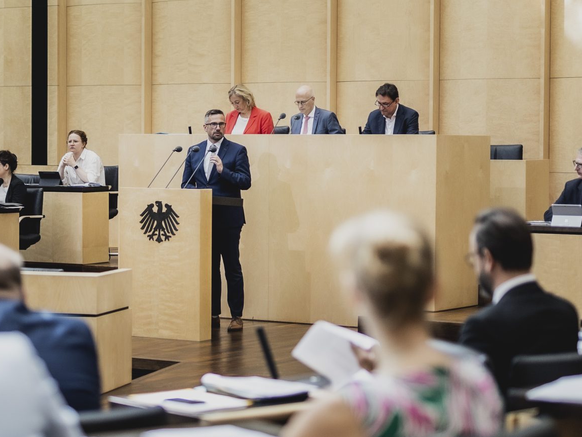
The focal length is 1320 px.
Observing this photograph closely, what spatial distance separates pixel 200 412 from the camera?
3.32 meters

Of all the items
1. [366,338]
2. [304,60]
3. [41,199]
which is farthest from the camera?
[304,60]

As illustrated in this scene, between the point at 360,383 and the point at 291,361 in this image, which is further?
the point at 291,361

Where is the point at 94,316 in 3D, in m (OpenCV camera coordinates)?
(-1.07, 0.53, 7.15)

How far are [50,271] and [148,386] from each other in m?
0.96

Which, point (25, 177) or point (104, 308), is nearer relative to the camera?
point (104, 308)

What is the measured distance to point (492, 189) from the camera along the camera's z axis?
10847 millimetres

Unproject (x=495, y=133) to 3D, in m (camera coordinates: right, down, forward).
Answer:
(1.92, -0.80, 12.59)

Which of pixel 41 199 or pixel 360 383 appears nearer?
pixel 360 383

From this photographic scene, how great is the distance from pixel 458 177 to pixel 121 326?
9.66ft

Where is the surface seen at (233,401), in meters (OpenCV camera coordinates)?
(-0.15, 0.48, 3.49)

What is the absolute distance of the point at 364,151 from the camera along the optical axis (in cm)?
917

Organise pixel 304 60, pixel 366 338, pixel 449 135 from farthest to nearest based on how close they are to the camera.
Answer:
pixel 304 60
pixel 449 135
pixel 366 338

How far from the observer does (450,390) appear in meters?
2.25

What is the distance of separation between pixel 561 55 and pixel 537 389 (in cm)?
928

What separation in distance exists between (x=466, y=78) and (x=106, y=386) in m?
6.50

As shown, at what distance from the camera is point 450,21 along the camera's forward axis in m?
12.7

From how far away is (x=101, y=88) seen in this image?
46.9ft

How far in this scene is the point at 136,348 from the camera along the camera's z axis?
849 cm

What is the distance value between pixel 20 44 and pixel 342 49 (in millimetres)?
3817

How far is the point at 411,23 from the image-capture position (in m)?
12.9

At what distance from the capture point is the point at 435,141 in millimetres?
8905

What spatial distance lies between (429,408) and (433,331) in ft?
15.5
